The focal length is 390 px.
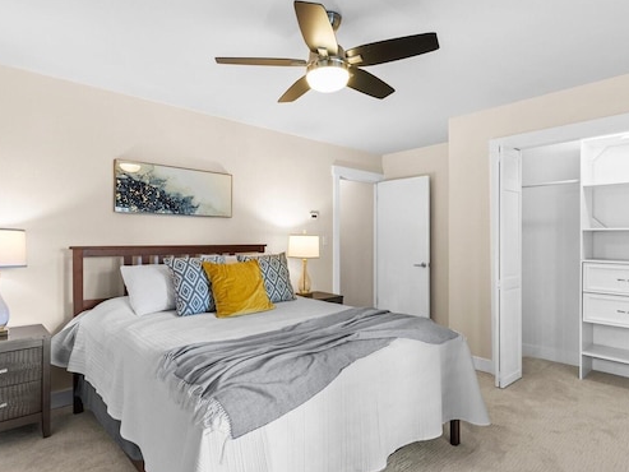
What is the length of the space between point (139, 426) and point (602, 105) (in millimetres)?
3753

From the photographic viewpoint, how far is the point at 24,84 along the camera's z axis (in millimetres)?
2927

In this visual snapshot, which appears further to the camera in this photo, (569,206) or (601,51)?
(569,206)

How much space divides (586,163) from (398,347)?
2833mm

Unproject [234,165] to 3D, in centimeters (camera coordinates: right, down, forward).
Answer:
(-81, -71, 404)

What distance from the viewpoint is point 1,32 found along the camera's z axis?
7.98 ft

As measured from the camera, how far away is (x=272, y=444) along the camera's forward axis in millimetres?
1473

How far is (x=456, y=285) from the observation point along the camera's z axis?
12.9 ft

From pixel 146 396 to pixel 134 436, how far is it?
237mm

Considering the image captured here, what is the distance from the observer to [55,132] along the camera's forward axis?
304 cm

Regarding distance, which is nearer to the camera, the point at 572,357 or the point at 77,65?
the point at 77,65

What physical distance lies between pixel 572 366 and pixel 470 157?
232 cm

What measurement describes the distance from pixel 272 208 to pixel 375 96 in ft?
6.96

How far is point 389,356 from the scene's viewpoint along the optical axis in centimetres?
199

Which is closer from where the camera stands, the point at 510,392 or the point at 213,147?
the point at 510,392

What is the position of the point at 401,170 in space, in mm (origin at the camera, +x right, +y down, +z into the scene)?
(1194, -895, 5388)

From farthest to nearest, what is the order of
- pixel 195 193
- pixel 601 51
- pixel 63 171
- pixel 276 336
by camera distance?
1. pixel 195 193
2. pixel 63 171
3. pixel 601 51
4. pixel 276 336

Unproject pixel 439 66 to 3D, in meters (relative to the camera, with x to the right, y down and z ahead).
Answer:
(0.88, -1.18, 2.77)

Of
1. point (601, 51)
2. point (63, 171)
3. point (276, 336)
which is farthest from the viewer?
point (63, 171)

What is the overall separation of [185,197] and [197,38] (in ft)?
5.08

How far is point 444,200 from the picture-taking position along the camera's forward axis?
4926mm

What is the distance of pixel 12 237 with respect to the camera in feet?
8.39

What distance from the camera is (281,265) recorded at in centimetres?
350
